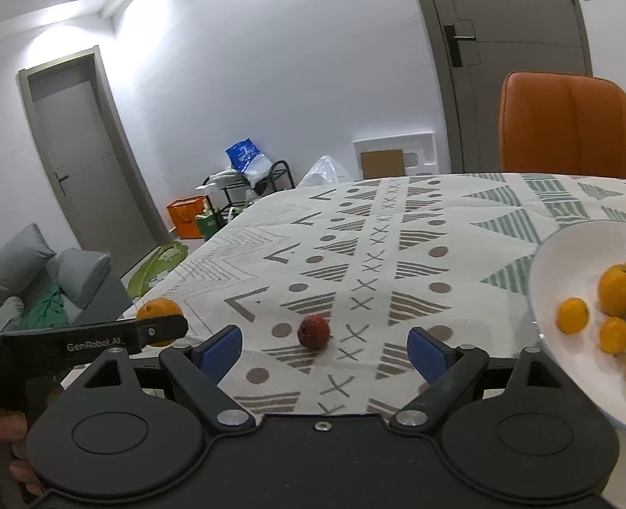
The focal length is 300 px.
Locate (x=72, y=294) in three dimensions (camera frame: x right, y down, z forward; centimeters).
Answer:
(-130.0, 20.9, 125.2)

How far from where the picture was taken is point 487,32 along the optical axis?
3.274ft

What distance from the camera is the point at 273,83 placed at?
1617mm

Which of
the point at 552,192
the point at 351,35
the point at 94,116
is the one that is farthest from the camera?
the point at 94,116

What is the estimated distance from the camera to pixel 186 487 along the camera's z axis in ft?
0.12

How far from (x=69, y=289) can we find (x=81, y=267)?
16.7 cm

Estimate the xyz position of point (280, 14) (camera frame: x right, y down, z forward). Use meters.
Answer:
(-0.199, -1.366, 1.334)

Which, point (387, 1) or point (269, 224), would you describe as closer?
point (269, 224)

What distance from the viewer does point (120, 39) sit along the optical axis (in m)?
1.73

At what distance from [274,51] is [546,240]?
1.80 metres

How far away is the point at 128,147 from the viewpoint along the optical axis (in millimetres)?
2166

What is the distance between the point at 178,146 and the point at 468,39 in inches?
84.60

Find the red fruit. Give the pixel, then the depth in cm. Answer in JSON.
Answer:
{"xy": [313, 331], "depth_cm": 21.5}

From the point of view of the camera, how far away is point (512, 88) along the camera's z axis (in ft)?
1.56

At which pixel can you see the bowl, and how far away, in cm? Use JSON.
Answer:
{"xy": [558, 252], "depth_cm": 17.6}

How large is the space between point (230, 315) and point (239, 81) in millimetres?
1861

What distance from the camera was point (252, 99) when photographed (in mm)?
1729

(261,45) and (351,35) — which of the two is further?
(261,45)

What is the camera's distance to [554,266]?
0.17 metres
